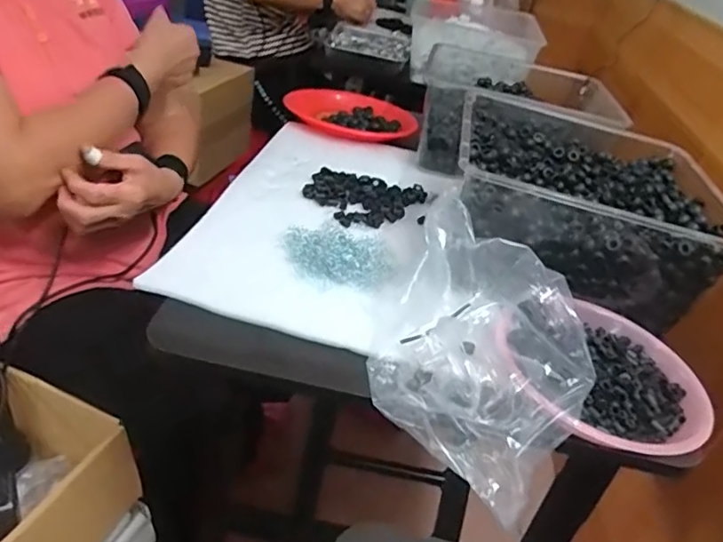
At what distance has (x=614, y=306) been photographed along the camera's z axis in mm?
624

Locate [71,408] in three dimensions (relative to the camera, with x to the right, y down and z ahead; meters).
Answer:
(-0.319, 0.151, 0.650)

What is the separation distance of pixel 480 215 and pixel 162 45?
1.599 feet

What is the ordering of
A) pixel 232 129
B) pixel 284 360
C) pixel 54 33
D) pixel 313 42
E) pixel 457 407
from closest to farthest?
1. pixel 457 407
2. pixel 284 360
3. pixel 54 33
4. pixel 232 129
5. pixel 313 42

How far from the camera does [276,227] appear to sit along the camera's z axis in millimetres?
686

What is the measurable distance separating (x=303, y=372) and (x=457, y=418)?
0.461 ft

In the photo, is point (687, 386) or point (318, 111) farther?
point (318, 111)

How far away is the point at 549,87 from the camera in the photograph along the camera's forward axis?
125.0 centimetres

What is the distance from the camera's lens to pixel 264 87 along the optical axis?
1.621 metres

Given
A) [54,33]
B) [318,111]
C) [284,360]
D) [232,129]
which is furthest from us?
[232,129]

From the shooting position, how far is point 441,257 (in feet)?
1.872

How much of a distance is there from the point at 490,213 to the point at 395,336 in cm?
15.9

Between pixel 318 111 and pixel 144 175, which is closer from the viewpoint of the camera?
pixel 144 175

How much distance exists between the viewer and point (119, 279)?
2.701 ft

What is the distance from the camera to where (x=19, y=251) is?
29.30 inches

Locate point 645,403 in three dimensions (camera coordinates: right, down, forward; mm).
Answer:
(247, 116, 514)

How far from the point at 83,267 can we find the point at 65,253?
0.028m

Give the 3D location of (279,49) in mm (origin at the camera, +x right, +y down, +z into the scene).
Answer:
(-222, -599, 1598)

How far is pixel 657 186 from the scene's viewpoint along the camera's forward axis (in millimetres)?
715

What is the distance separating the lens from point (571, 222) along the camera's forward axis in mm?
635

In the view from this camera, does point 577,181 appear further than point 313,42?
No

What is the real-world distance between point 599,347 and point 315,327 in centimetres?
27.5

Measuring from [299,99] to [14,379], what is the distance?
614 millimetres
